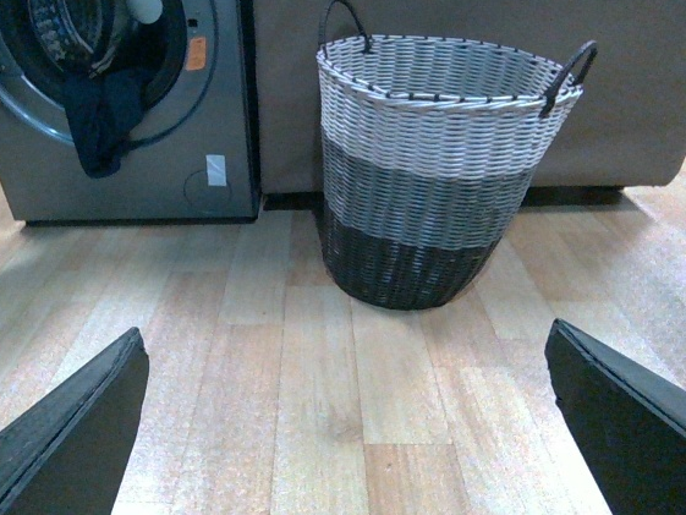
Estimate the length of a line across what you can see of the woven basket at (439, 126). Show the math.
Physical span ≈ 53.0 cm
Edge pixels: (411, 309), (458, 39)
Span in pixels = √((458 − 411)² + (309 − 39)²) = 274 px
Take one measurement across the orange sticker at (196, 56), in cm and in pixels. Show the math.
Physical span ≈ 6.2 cm
Edge pixels: (196, 37), (196, 70)
Span in pixels = 70 − 37 = 33 px
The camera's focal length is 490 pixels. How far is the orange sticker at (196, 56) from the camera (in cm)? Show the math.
Depth = focal length × physical span ÷ span in pixels = 490 × 6.2 ÷ 33 = 92.1 cm
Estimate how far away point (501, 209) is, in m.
0.793
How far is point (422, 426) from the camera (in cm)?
71.3
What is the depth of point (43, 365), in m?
0.829
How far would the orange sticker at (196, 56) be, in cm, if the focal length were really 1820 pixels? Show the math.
Depth = focal length × physical span ÷ span in pixels = 1820 × 6.2 ÷ 33 = 341.9 cm
